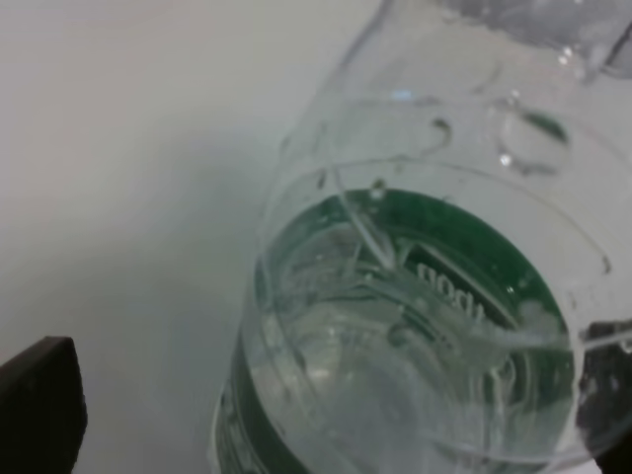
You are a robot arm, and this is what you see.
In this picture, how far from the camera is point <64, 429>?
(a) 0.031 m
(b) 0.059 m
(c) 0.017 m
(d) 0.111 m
d

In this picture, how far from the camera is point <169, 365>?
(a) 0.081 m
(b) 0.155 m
b

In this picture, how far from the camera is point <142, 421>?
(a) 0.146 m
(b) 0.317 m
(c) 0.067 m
a

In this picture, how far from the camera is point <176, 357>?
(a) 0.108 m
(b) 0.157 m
b

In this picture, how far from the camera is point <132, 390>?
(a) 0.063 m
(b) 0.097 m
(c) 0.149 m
c

